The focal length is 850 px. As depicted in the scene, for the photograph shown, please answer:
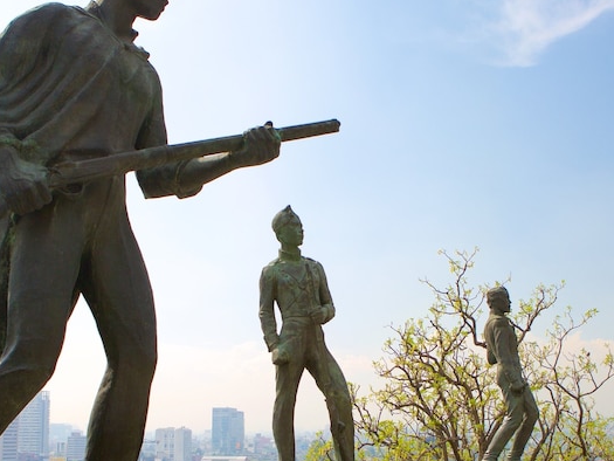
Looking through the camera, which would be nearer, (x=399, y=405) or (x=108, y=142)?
(x=108, y=142)

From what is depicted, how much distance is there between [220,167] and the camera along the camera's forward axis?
10.3 ft

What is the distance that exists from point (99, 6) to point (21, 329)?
1.25 metres

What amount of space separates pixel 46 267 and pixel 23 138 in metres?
0.42

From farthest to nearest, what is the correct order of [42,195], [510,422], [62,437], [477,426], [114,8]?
[62,437] → [477,426] → [510,422] → [114,8] → [42,195]

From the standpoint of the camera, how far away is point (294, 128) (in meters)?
3.30

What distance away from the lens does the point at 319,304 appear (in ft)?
21.4

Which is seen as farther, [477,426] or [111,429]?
[477,426]

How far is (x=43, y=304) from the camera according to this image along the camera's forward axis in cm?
262

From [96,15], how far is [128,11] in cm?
11

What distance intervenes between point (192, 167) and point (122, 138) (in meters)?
0.32

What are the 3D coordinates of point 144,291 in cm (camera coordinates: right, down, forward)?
(-56, 21, 294)

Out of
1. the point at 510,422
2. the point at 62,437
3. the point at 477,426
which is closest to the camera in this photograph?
the point at 510,422

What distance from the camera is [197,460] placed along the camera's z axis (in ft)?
183

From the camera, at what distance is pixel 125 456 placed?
2875 millimetres

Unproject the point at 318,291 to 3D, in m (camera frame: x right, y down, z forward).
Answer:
(0.09, 0.48, 6.56)

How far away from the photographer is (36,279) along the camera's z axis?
104 inches

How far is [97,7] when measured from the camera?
3136mm

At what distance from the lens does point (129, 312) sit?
2882 mm

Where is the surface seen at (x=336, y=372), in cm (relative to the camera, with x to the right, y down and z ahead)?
(23, 110, 649)

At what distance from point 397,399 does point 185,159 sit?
17037mm

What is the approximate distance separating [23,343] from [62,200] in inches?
18.6

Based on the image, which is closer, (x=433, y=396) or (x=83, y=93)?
(x=83, y=93)
